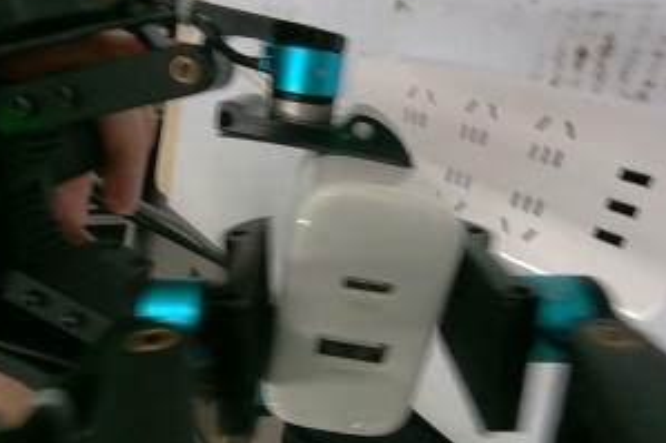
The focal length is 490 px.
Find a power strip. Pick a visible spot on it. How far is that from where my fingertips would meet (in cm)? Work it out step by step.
Where the fingertips would meet: at (340, 259), depth ≈ 11.2 cm
Power strip: at (593, 176), depth ≈ 22.1 cm
Forward = object depth - fingertip depth = 22.1 - 11.2 = 10.9 cm
Right of the fingertips ≈ 12.5 cm
Down from the fingertips ≈ -3.1 cm
Straight-line distance = √(forward² + right² + down²) = √(10.9² + 12.5² + (-3.1)²) = 16.9 cm
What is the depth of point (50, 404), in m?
0.062
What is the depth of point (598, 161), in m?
0.219
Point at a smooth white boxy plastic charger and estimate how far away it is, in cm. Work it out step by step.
Location: (370, 252)
Edges: (284, 275), (437, 322)
Span in the image = √((437 - 284)² + (322 - 275)²) = 160 px
True span ≈ 3.0 cm
Depth = focal length · true span / span in the image = 490 · 3.0 / 160 = 9.2 cm
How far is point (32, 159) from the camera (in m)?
0.121
